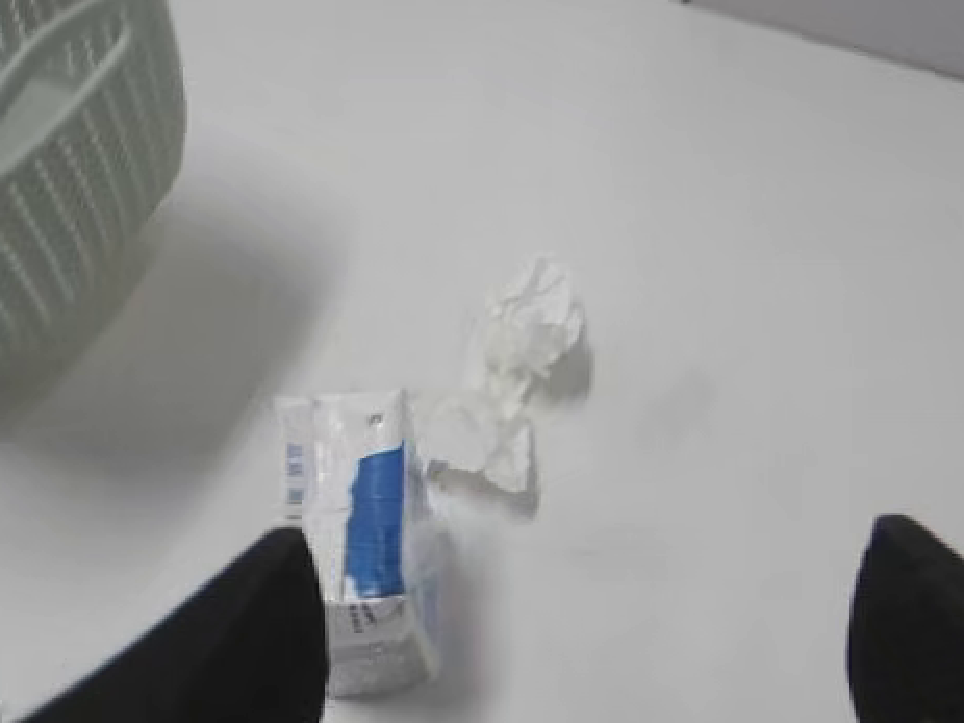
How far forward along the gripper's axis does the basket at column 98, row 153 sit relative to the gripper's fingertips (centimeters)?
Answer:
20.8
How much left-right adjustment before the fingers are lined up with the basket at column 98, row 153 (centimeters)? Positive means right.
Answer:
-14.2
